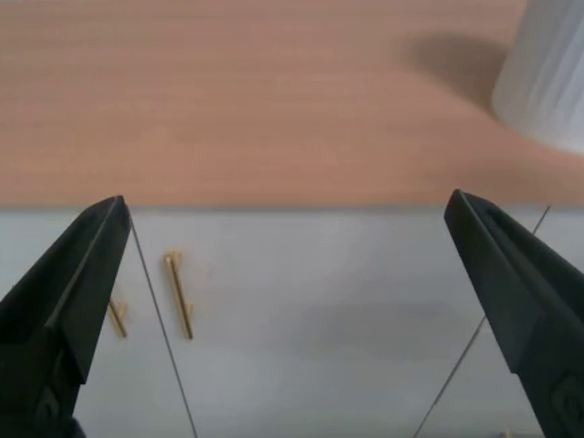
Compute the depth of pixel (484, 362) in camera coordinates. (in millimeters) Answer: Estimated at 652 mm.
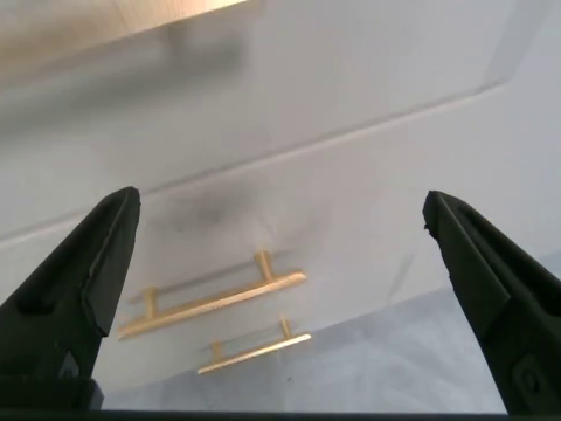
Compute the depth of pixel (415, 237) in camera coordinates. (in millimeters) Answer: Estimated at 355 mm.
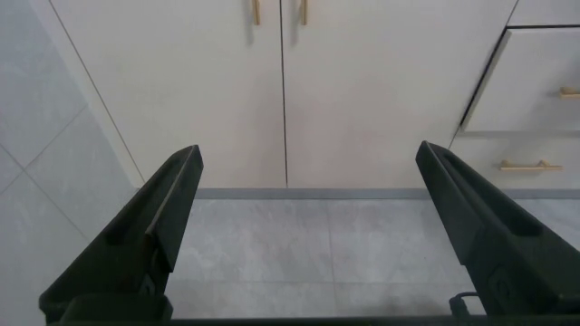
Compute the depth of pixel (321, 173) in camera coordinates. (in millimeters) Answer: Estimated at 821 mm.
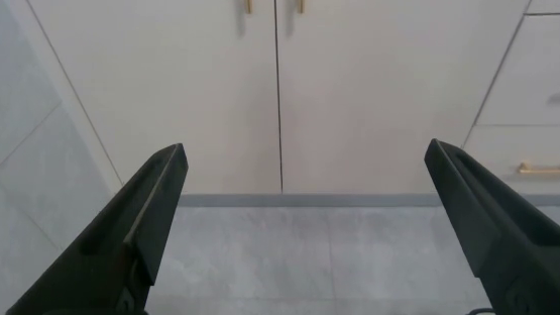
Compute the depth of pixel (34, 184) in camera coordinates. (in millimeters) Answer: Estimated at 585 mm.
